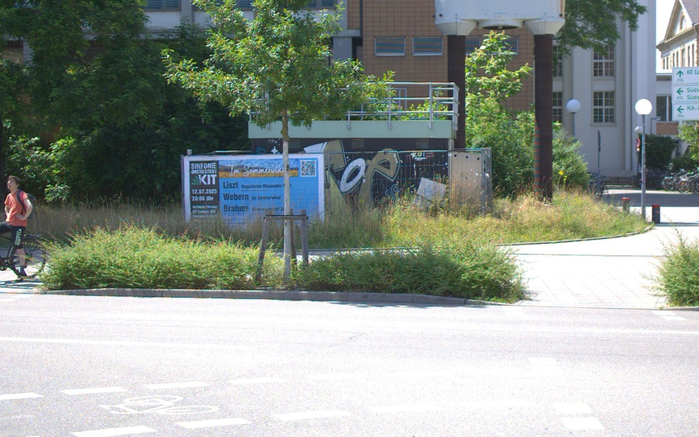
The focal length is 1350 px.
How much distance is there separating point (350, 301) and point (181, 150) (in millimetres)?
19670

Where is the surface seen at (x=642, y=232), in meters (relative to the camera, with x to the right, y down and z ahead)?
(6.86, 0.32, 31.46)

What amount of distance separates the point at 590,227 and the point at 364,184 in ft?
17.4

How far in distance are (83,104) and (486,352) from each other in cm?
2064

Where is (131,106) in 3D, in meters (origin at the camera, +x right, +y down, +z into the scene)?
(-5.32, -2.73, 32.91)

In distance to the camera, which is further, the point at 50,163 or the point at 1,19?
the point at 50,163

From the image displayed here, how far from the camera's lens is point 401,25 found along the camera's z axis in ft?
191

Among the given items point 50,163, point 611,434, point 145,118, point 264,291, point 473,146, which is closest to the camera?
point 611,434

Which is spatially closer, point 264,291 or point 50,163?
point 264,291

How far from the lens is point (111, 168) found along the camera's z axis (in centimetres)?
4008

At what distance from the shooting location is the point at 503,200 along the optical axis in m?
33.6

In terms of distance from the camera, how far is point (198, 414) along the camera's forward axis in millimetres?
9759

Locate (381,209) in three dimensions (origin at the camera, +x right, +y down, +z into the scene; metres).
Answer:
(0.70, -0.18, 29.19)

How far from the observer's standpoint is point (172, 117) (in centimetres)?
3966

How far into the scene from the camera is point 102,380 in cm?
1153

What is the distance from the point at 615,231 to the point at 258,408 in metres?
21.7

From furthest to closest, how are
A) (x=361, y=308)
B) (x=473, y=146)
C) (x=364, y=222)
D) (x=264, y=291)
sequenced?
(x=473, y=146)
(x=364, y=222)
(x=264, y=291)
(x=361, y=308)

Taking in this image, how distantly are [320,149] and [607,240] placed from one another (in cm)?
692

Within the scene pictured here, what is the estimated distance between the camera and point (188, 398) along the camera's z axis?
1047cm

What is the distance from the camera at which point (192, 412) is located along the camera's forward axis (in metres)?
9.88

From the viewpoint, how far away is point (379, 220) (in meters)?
28.9

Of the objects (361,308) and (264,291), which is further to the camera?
(264,291)

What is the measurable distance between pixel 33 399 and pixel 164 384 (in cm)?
126
